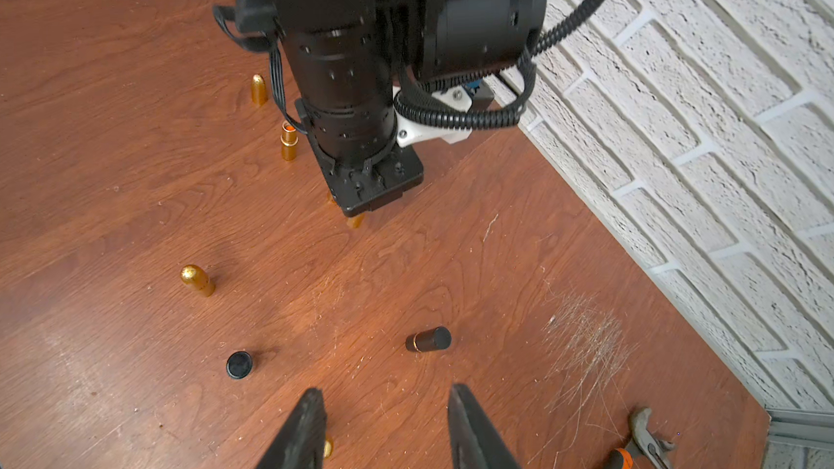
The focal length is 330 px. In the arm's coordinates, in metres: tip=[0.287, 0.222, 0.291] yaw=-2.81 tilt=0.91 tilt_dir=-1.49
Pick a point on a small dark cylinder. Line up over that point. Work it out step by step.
Small dark cylinder: at (434, 339)
Where the gripper would land: (311, 380)
Offset right in the image ≈ 0.105 m
Offset up in the image ≈ 0.036 m
Image right, in the arm's axes = (cos(yaw), sin(yaw)) = (cos(-2.81), sin(-2.81)) = (-0.946, -0.326)
Image up, in the arm's axes = (-sin(yaw), cos(yaw)) = (0.326, -0.946)
Move = offset right × image right + offset up × image up = 0.105 × (-0.946, -0.326) + 0.036 × (0.326, -0.946) = (-0.088, -0.068) m
New position = tip + move = (0.287, 0.222) + (-0.088, -0.068) = (0.199, 0.154) m
Distance to move = √((-0.088)² + (-0.068)²) = 0.111 m
Lined up before moving (within 0.02 m)? 0.111 ≥ 0.02, so no
